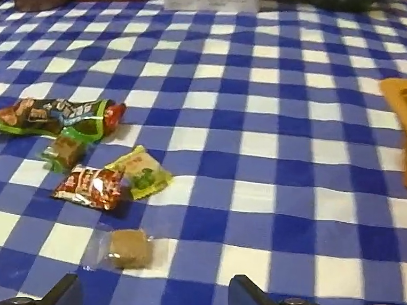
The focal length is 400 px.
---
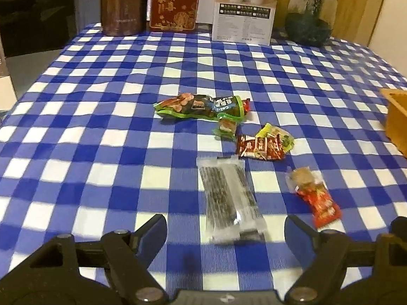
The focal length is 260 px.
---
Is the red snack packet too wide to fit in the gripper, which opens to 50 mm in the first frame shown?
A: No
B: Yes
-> A
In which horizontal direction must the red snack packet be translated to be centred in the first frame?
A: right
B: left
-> A
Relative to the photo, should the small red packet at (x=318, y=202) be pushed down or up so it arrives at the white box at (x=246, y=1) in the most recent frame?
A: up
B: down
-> A
